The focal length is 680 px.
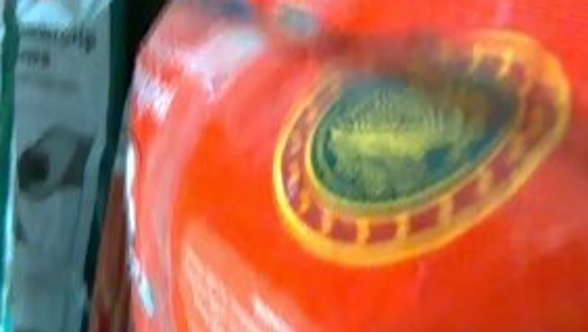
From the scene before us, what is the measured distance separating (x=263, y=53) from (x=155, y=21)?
0.048 meters

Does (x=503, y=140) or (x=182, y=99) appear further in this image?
(x=182, y=99)

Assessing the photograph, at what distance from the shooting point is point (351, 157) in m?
0.096

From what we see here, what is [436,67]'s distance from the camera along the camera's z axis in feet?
0.322

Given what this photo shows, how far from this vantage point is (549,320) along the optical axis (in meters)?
0.070

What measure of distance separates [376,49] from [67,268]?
0.376ft

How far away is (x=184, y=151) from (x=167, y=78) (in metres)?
0.027

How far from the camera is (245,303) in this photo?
0.093 m

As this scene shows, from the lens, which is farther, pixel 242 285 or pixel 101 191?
pixel 101 191

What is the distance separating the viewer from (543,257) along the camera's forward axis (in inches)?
2.86

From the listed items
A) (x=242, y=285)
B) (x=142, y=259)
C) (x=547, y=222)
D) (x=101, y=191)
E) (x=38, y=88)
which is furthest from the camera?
(x=38, y=88)

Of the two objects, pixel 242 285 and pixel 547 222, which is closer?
pixel 547 222

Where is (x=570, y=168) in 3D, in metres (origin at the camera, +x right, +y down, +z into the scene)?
(0.032, 0.000, 0.077)

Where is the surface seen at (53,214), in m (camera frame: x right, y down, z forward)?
(-0.065, 0.014, 0.189)

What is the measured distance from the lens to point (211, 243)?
0.342 ft

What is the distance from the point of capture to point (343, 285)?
0.277ft

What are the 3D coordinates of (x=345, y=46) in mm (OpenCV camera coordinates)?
(9, -19, 114)

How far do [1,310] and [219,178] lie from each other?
15.3 cm

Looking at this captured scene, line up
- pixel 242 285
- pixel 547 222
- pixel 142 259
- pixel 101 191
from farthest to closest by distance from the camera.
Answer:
pixel 101 191, pixel 142 259, pixel 242 285, pixel 547 222

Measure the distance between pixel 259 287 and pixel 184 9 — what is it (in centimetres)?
8.5

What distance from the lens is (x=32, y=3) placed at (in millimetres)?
215

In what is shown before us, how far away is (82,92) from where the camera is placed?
0.187 metres
